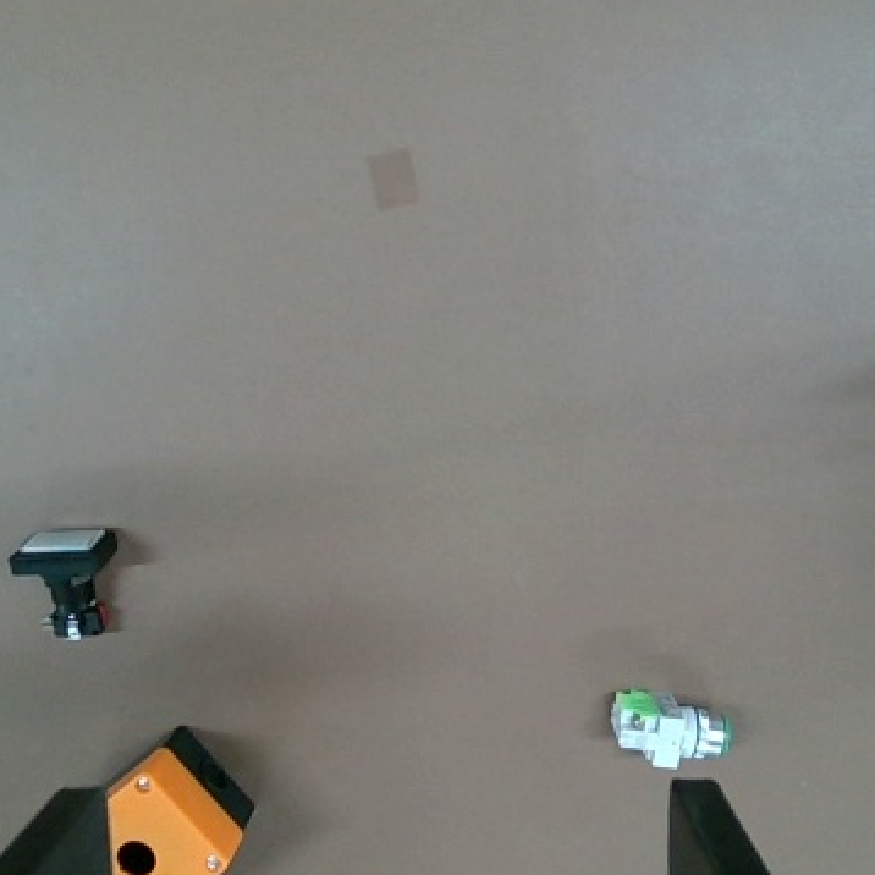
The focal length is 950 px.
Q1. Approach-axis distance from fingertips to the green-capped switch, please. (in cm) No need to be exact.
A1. 36 centimeters

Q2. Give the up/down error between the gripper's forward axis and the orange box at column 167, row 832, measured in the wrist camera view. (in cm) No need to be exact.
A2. down: 18 centimeters

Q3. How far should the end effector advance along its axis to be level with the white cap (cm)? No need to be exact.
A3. 38 centimeters

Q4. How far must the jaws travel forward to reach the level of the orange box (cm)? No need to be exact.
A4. 33 centimeters

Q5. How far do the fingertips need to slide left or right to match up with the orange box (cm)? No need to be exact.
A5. left: 15 centimeters

